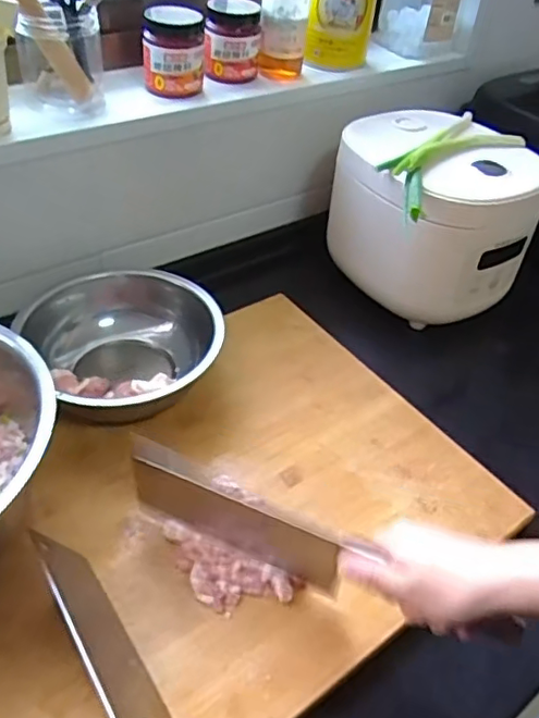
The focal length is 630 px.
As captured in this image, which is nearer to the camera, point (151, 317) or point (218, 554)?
point (218, 554)

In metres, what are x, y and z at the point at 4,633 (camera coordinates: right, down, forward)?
(-0.190, 0.196, 0.476)

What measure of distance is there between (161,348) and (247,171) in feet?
0.890

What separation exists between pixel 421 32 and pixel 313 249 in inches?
13.22

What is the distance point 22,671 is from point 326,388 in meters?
0.371

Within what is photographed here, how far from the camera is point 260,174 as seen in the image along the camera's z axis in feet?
2.664

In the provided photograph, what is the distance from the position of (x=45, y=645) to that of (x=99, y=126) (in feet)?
1.567

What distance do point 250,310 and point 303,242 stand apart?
20.6 cm

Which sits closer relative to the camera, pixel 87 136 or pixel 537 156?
pixel 87 136

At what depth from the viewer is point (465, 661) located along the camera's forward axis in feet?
1.587

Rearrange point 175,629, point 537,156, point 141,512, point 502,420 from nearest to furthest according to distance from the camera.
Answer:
point 175,629
point 141,512
point 537,156
point 502,420

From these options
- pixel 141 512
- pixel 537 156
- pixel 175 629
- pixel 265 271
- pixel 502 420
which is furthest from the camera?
pixel 265 271

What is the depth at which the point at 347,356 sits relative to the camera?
720 mm

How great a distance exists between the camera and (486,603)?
1.264 ft

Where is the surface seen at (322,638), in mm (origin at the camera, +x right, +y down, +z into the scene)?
(41, 206, 489)

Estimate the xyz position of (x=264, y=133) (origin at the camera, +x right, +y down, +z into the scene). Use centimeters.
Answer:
(-0.6, -28.5, 76.3)

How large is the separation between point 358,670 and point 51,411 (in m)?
0.296

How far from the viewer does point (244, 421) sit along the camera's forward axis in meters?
0.638

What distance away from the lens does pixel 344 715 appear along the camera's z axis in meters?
0.466

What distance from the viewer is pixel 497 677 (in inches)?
18.88

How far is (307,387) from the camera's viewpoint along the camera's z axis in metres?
0.680

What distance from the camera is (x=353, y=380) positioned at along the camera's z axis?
0.695 metres
